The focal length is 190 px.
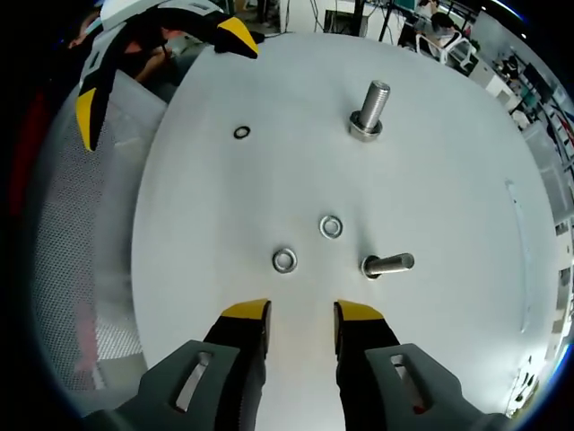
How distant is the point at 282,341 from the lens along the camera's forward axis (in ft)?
0.42

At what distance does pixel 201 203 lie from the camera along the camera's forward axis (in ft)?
0.53

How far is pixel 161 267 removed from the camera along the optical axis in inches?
5.70

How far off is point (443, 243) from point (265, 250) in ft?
0.57

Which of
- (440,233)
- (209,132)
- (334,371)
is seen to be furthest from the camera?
(209,132)

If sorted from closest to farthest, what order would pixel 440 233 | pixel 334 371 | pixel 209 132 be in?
pixel 334 371 → pixel 440 233 → pixel 209 132

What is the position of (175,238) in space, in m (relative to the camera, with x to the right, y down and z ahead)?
(-0.110, 0.017, 0.153)

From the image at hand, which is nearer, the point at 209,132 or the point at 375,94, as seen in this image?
the point at 375,94

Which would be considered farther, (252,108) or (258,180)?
(252,108)

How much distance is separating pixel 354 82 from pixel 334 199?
0.20 metres

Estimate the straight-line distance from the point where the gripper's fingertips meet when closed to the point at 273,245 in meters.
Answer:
0.05

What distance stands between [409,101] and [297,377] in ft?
1.20

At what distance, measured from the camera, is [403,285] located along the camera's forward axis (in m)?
0.14

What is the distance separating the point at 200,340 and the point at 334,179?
0.619 feet

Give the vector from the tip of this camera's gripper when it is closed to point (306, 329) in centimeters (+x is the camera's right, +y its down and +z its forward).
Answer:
(0.6, 2.3, 0.4)

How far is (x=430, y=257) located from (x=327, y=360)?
0.13 metres

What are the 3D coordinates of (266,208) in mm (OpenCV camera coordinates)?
(-22, -9, 159)

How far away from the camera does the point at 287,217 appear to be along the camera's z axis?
0.513 feet

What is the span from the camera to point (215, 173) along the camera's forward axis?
0.17 metres

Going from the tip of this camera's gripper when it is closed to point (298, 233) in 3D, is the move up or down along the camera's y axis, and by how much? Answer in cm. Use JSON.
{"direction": "up", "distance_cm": 5.0}

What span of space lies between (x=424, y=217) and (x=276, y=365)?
0.19 meters

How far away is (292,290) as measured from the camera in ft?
0.46

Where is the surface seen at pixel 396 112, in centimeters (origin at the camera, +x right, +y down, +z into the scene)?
(13.8, -14.3, 19.9)

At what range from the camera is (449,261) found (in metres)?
0.14

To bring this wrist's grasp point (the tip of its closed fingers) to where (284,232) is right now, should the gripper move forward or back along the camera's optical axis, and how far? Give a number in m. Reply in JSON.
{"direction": "forward", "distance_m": 0.027}

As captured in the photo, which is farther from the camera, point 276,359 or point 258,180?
point 258,180

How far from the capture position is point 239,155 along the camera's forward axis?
176mm
